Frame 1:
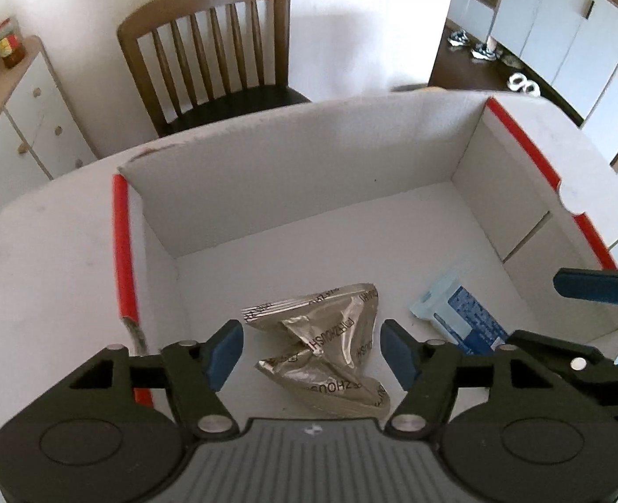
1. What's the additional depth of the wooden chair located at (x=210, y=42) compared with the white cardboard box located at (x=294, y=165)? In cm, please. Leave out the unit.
50.9
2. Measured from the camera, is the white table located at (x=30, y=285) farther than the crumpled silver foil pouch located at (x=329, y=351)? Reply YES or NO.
YES.
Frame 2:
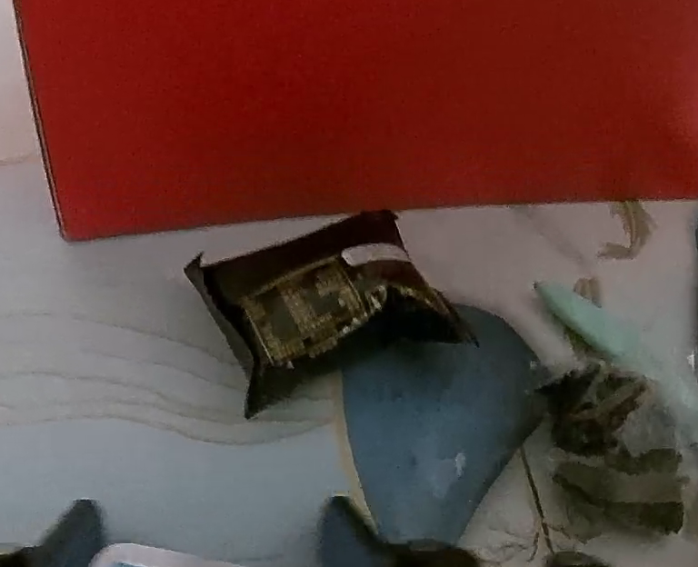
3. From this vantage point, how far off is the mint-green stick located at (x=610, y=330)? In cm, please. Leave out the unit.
21.4
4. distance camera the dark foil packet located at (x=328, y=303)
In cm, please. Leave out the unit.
17.6
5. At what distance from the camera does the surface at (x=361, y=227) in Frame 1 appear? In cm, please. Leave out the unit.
27.5
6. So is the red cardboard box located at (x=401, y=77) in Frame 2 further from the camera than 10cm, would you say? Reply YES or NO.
YES.
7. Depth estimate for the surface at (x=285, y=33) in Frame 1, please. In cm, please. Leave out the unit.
75.4
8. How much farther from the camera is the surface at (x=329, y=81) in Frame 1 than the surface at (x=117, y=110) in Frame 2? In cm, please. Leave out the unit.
89.3
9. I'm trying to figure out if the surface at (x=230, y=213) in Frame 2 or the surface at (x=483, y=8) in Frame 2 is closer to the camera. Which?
surface at (x=483, y=8) in Frame 2
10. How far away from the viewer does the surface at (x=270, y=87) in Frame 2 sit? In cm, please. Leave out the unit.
19.3
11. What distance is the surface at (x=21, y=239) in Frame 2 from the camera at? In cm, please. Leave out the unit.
21.0
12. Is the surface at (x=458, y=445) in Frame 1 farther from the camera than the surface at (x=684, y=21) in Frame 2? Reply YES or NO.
NO.
